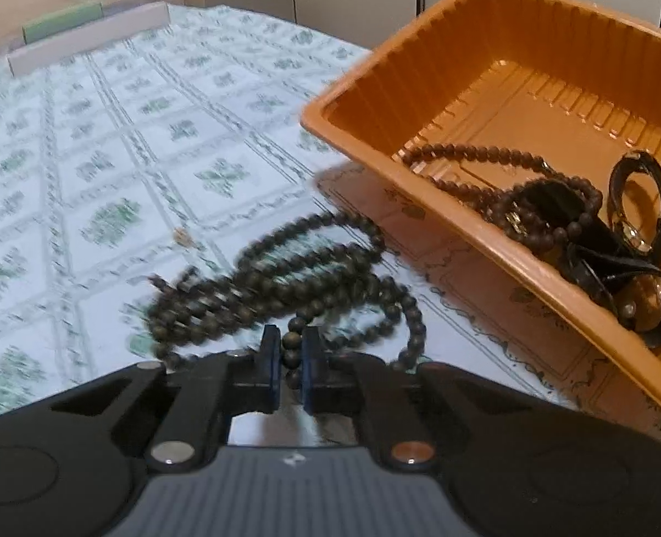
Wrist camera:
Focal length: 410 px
* **nearer the camera, the spot at pixel (62, 156) or the spot at pixel (274, 306):** The spot at pixel (274, 306)
* **the spot at pixel (203, 47) distance from viewpoint:** 535 millimeters
* **the spot at pixel (444, 194) z distance from camera:** 176 millimeters
